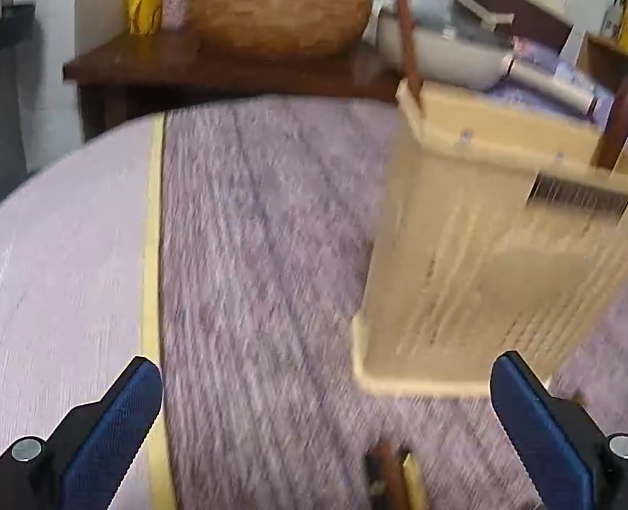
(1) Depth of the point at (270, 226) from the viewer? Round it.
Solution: Roughly 35 cm
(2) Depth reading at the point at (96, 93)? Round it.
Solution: Roughly 82 cm
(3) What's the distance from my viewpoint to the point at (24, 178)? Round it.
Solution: Roughly 85 cm
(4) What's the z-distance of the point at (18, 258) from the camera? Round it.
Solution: Roughly 28 cm
